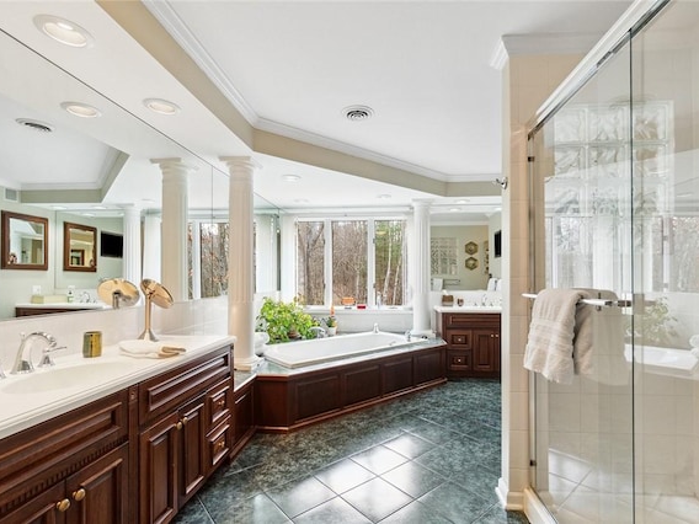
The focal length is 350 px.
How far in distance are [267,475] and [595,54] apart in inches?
110

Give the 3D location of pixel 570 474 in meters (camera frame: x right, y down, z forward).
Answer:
(1.09, 1.04, 1.69)

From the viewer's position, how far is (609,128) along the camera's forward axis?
5.18 ft

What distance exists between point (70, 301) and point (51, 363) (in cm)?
38

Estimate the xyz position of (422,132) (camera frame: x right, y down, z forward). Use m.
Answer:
(0.63, -1.10, 2.95)

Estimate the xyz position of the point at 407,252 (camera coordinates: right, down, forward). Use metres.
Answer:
(0.87, -0.14, 5.14)

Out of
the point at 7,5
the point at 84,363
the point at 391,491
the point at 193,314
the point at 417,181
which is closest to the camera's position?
the point at 7,5

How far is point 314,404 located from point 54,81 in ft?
8.82

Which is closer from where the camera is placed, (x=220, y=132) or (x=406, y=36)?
(x=406, y=36)

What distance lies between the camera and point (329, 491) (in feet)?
6.82

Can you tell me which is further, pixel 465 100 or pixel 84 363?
pixel 465 100

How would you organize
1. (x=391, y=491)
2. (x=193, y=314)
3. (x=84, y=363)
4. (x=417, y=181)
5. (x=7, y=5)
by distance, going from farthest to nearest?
(x=417, y=181) → (x=193, y=314) → (x=391, y=491) → (x=84, y=363) → (x=7, y=5)

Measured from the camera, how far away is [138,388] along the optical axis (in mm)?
1565

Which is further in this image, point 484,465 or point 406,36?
point 484,465

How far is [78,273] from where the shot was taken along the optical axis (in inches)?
75.2

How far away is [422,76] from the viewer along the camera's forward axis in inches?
83.1

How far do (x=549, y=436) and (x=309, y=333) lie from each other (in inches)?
118

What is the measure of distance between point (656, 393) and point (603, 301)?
0.82 meters

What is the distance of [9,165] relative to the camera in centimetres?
159

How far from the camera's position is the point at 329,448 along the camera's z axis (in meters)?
2.59

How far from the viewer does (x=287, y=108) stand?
2.55 meters

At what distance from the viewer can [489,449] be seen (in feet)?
8.22

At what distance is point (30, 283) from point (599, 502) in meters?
2.82
